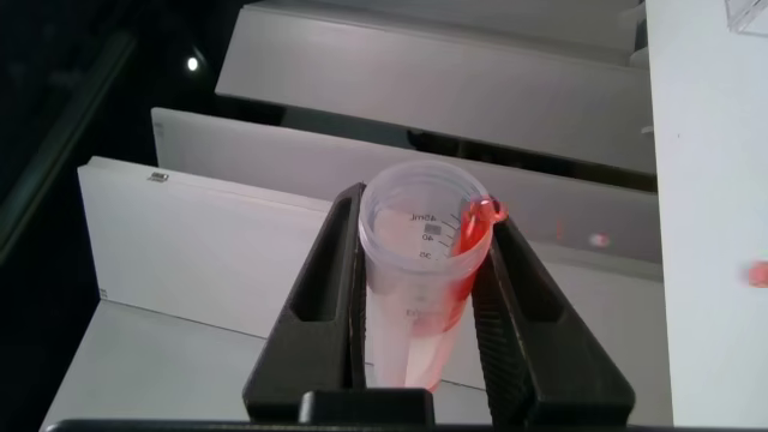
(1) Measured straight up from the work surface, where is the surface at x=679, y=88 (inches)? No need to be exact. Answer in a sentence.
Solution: It's 0in up.
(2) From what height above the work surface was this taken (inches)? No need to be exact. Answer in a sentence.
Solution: The camera is at 9in.
